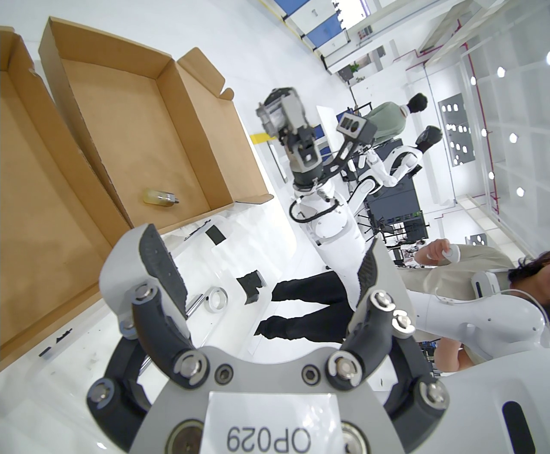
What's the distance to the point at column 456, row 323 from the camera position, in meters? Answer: Approx. 0.415 meters.
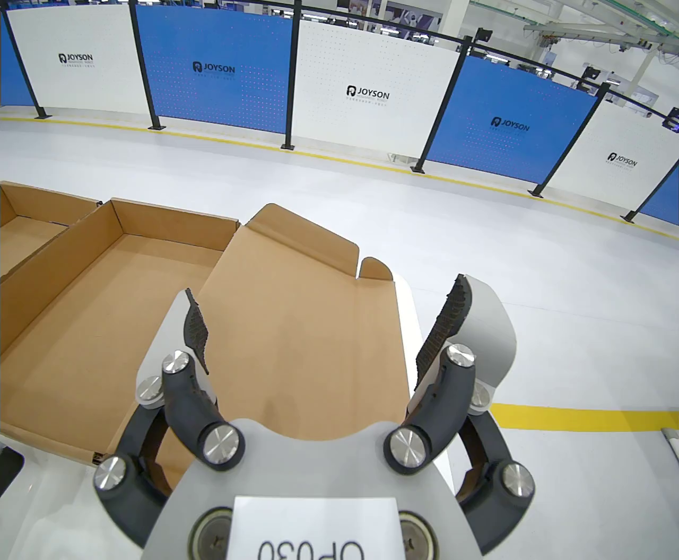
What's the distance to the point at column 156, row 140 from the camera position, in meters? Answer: Approx. 2.298 meters.
